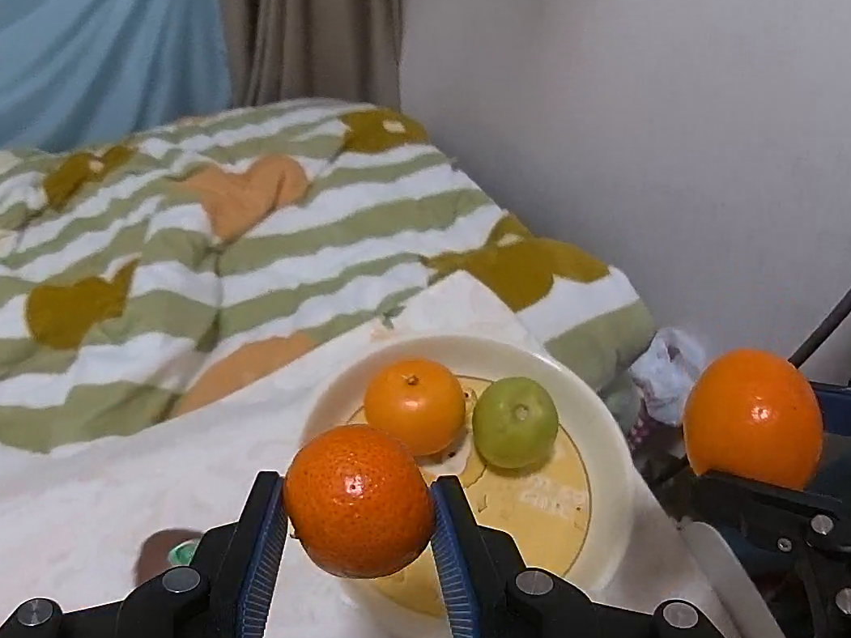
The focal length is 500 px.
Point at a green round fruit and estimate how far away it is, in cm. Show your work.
Location: (516, 423)
Opposite edges: (515, 377), (515, 475)
Size in the image = 475 − 377 = 98 px
Real size ≈ 5.6 cm
Depth = focal length × real size / size in the image = 500 × 5.6 / 98 = 28.6 cm
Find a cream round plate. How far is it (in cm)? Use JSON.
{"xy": [602, 423], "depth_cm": 28.2}
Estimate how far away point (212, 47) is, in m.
1.163
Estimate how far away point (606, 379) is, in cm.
53.6
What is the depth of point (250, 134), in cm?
98.2
